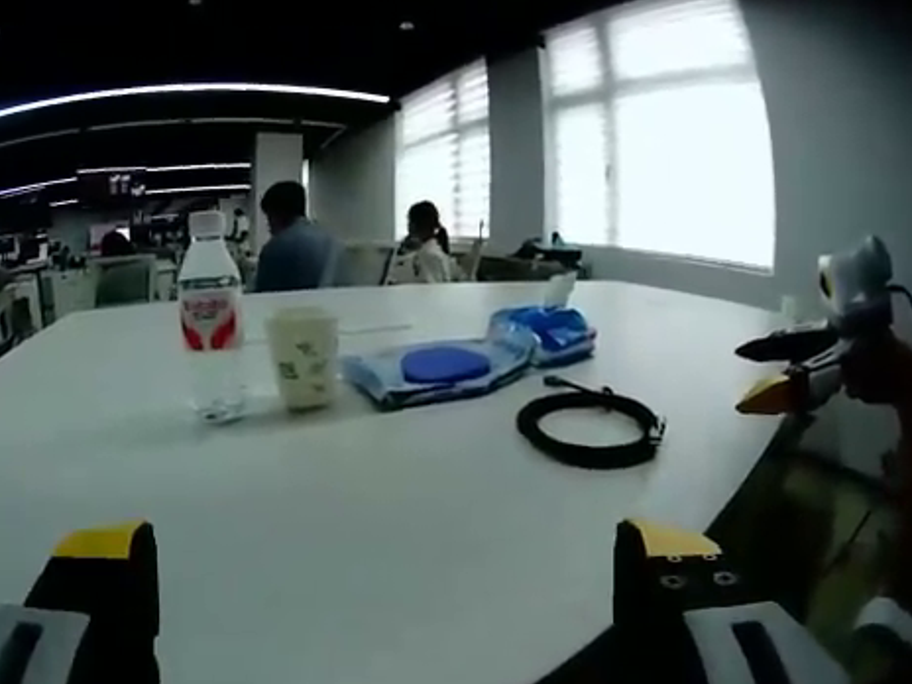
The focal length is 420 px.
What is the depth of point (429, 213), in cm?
250.6
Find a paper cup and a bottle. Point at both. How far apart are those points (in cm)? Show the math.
Paper cup: at (299, 333), depth ~ 34.4 cm
Bottle: at (209, 280), depth ~ 30.6 cm
Difference across the image ~ 8.0 cm
Depth difference = 34.4 - 30.6 = 3.8 cm
Straight-line distance = sqrt(difference across the image**2 + depth difference**2) = sqrt(8.0**2 + 3.8**2) = 8.9 cm
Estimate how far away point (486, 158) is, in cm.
352.1
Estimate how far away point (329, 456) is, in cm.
29.1
